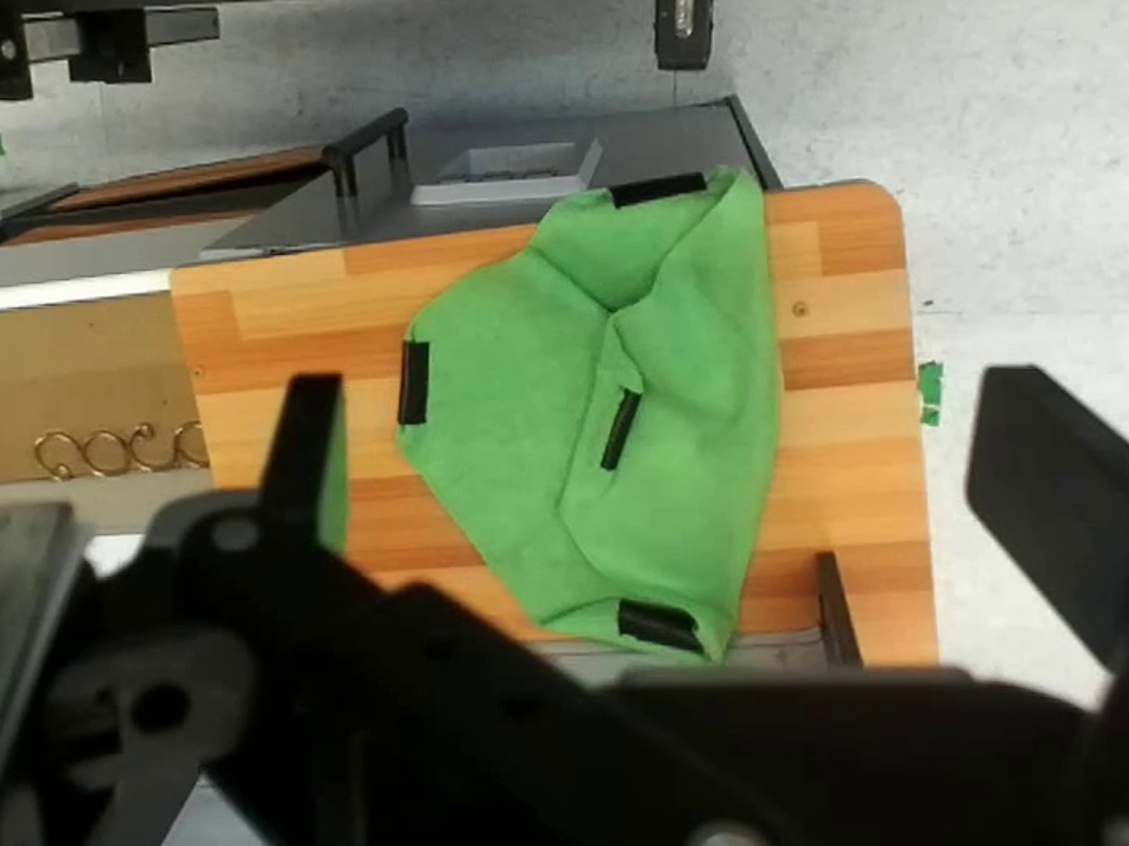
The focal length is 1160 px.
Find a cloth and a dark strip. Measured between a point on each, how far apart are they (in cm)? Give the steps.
Cloth: pixel (619, 311), depth ≈ 57.5 cm
Dark strip: pixel (661, 187), depth ≈ 59.4 cm
Gap in the image plane ≈ 6.7 cm
Depth gap = 59.4 − 57.5 = 1.9 cm
Distance = √(gap in the image plane² + depth gap²) = √(6.7² + 1.9²) = 7.0 cm
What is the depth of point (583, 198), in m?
0.595
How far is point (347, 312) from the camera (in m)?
0.660
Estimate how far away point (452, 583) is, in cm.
68.5
